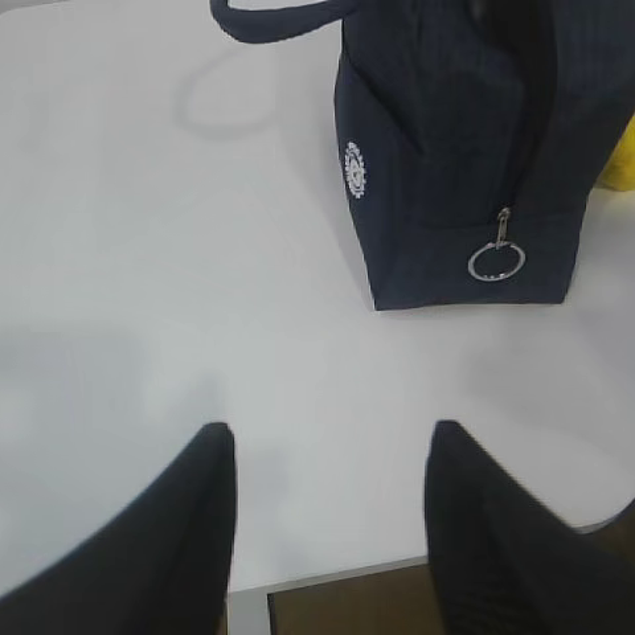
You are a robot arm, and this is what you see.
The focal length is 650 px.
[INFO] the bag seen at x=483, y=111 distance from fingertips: 22.5 centimeters.
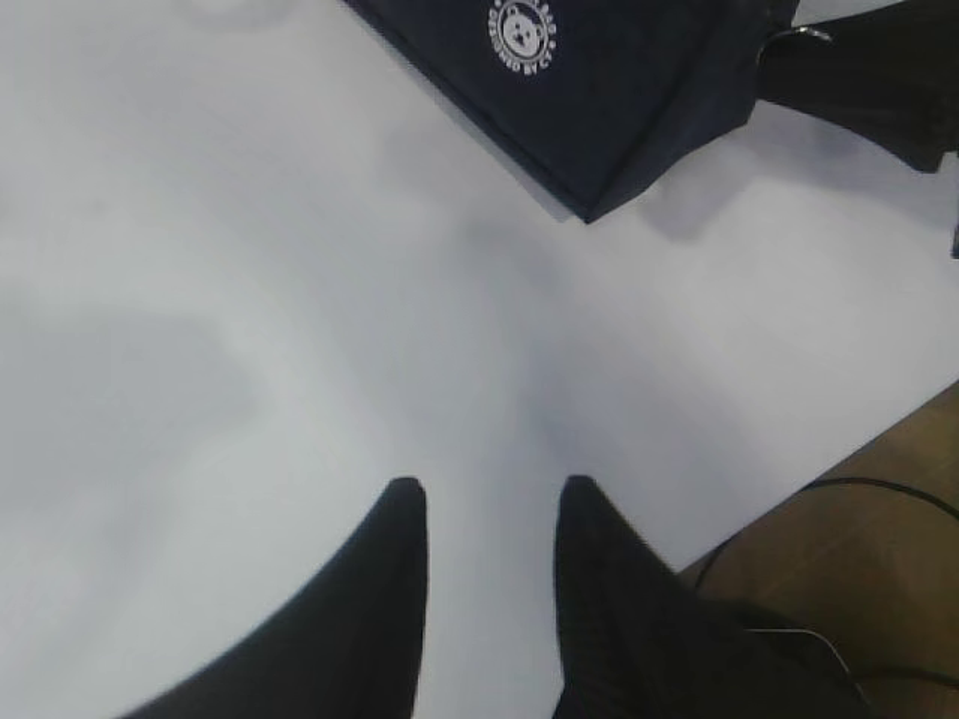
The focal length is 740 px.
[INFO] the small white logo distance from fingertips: 21.5 centimeters.
